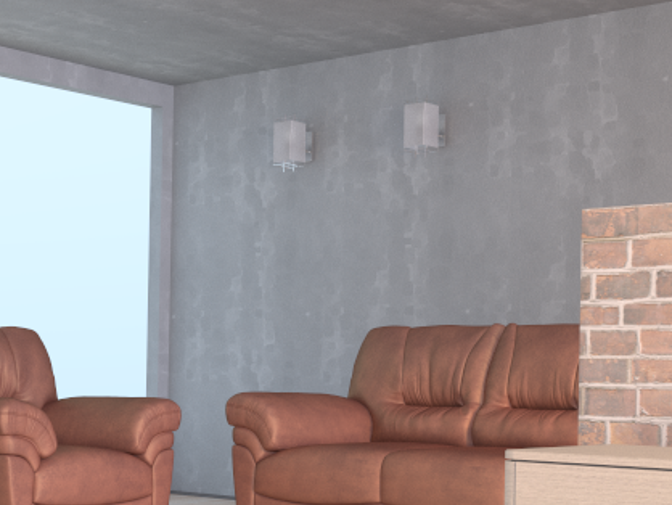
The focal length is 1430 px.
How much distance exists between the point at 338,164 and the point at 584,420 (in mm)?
5219

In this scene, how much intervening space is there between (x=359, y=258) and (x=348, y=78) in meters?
0.99

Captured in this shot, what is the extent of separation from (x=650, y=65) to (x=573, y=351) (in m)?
1.69

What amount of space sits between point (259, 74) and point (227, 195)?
717mm

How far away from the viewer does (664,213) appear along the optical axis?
268cm

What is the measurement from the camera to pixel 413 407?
6149mm

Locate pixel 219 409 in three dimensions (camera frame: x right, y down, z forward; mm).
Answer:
(-683, 918, 8288)

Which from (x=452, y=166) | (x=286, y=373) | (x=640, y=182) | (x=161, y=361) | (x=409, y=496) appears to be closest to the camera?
(x=409, y=496)

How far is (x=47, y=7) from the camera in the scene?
6882 millimetres

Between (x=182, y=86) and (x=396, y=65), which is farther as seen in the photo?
(x=182, y=86)

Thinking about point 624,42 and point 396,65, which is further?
point 396,65

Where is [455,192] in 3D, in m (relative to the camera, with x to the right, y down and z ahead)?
(0.61, -0.30, 7.38)

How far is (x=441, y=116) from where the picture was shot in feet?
24.5

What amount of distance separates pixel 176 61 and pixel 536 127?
214cm

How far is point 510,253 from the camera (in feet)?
23.4

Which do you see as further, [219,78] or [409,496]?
[219,78]

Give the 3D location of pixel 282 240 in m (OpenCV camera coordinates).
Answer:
(-0.31, -0.07, 8.09)

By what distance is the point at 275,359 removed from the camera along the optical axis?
26.4 feet

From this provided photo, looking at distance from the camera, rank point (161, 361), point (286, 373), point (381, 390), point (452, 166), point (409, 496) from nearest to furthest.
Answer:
point (409, 496) < point (381, 390) < point (452, 166) < point (286, 373) < point (161, 361)

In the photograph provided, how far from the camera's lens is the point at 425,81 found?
24.8ft

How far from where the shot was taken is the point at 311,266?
794 cm

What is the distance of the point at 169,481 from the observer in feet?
18.9

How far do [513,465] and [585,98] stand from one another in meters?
4.86
